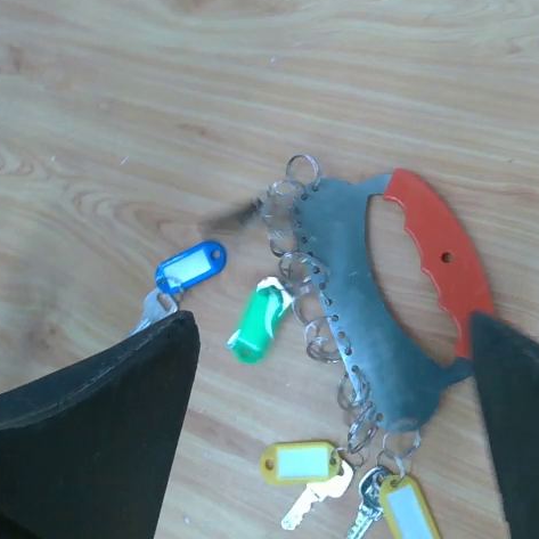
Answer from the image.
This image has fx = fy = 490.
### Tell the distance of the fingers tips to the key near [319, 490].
17 cm

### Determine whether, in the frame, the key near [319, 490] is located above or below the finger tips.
below

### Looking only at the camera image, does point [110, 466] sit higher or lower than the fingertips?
lower

